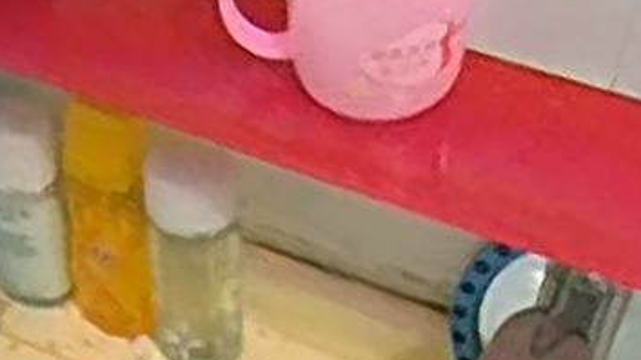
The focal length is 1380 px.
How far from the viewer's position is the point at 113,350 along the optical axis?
2.675 feet

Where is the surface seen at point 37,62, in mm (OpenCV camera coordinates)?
(-140, -58, 678)

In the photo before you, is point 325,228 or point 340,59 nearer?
point 340,59

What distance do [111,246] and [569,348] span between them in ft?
0.911

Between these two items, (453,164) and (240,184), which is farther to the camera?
(240,184)

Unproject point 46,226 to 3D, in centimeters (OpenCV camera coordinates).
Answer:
(-16.0, 2.7, 79.8)

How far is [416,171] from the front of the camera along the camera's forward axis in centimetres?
64.9

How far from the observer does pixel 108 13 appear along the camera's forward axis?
2.254 feet

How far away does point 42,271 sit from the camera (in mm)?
822

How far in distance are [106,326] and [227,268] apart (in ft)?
0.339

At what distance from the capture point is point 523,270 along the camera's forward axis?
777 mm

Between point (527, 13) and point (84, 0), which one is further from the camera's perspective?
point (84, 0)

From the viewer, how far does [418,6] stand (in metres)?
0.564

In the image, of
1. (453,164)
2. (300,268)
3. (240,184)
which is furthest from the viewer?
(300,268)

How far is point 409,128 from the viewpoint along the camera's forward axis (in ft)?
2.104

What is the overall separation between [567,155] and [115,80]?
22.1 cm

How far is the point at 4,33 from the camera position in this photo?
674 millimetres

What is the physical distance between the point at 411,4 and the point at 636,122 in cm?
11.7

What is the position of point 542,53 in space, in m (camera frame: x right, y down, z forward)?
(0.098, -0.056, 0.628)

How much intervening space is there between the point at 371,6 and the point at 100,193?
26.9cm

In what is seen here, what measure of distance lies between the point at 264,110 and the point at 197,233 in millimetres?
104

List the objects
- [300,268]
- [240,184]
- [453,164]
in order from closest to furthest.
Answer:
[453,164] < [240,184] < [300,268]

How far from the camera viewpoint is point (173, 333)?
2.641ft
